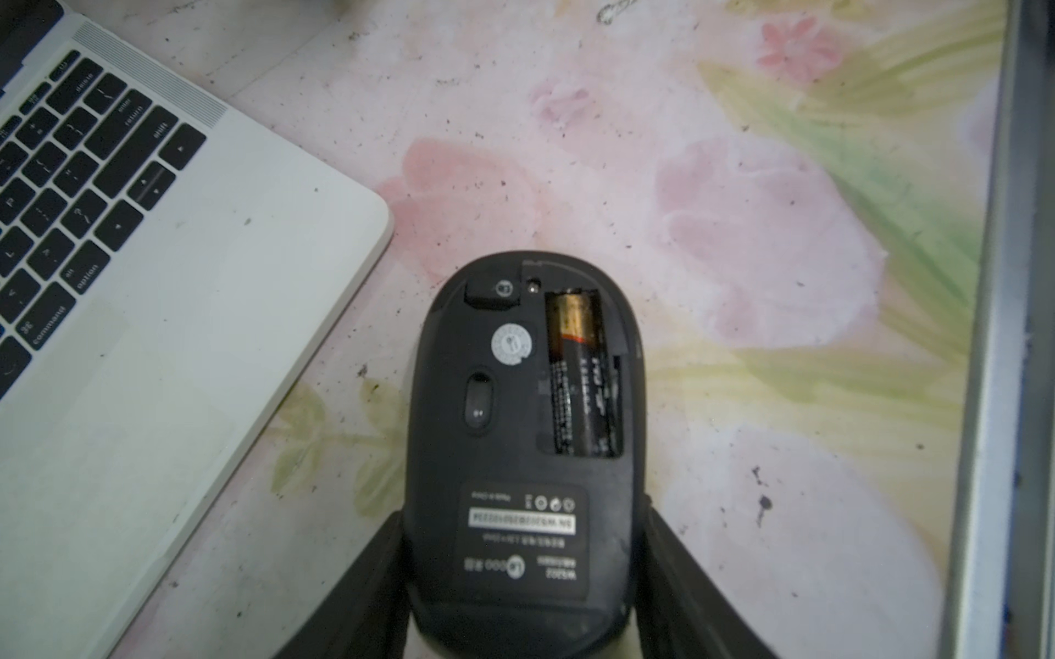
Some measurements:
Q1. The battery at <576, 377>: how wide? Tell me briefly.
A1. The true width of the battery at <576, 377> is 1.4 centimetres.

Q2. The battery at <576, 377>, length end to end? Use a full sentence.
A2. The longest measurement of the battery at <576, 377> is around 3.9 centimetres.

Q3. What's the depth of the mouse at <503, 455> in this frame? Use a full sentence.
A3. The distance between the lens and the mouse at <503, 455> is 8.4 centimetres.

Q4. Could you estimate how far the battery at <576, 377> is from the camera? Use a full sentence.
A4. The camera sees the battery at <576, 377> at a depth of 9.2 centimetres.

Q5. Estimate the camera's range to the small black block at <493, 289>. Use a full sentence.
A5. Along the camera's viewing axis, the small black block at <493, 289> is 9.9 centimetres out.

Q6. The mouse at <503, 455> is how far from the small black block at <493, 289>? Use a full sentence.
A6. The actual distance between the small black block at <493, 289> and the mouse at <503, 455> is close to 3.9 centimetres.

